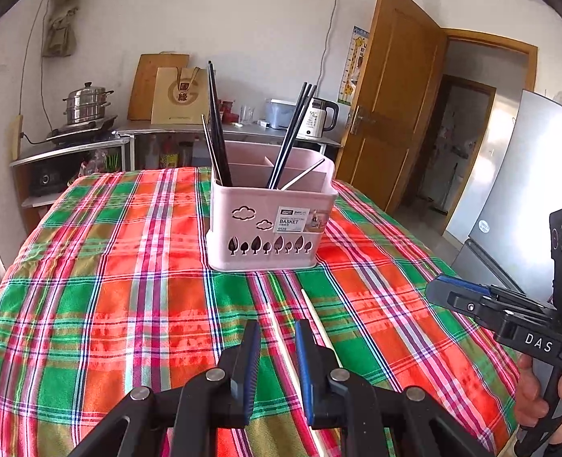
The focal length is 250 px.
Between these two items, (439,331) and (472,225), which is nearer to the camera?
(439,331)

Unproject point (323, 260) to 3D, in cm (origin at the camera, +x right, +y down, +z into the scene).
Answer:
(6.2, 4.5, 35.4)

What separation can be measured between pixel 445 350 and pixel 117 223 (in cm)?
50.8

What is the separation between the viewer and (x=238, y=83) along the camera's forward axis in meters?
1.389

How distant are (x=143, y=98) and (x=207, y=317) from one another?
4.884 ft

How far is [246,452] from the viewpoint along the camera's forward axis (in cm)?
12.5

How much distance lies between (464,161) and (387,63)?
9.648ft

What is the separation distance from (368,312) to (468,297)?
160mm

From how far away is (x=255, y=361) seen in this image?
0.085 meters

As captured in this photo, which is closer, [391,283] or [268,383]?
[268,383]

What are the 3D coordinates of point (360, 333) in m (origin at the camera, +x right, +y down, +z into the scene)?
(0.089, 0.114, 0.249)

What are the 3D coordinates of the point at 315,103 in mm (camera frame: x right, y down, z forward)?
(183, -672, 1202)

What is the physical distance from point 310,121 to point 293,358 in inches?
49.20

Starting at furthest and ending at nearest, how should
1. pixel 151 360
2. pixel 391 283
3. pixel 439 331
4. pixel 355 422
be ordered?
1. pixel 391 283
2. pixel 439 331
3. pixel 151 360
4. pixel 355 422

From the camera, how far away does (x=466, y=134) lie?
2788mm

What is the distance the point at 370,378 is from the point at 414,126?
187.7 cm

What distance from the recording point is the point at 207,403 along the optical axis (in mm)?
58

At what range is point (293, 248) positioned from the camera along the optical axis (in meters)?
0.317

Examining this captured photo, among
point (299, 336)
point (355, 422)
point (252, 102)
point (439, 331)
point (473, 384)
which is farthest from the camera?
point (252, 102)

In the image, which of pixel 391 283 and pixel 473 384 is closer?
pixel 473 384

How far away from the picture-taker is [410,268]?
38.4cm

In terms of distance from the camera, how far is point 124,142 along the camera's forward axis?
924mm

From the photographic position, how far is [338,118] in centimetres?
173.6
